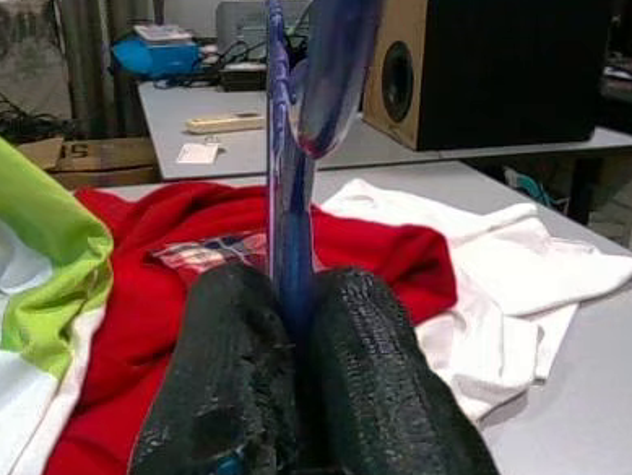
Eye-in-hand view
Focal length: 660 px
please estimate depth for the point at 408,168 About 34.3 inches from the camera.
Estimate the true distance between the point at 220,423 and the point at 273,331. Estimated: 0.8 inches.
Please verify whether the lens is less than 19 inches from the point at 419,49. No
Please determine how far apart the point at 408,168 and the point at 419,49 are. It's about 6.5 inches.
Let me know the depth of the point at 463,108. About 36.5 inches from the camera.
what is distance of the point at 523,95 to the camera 37.1 inches or so.
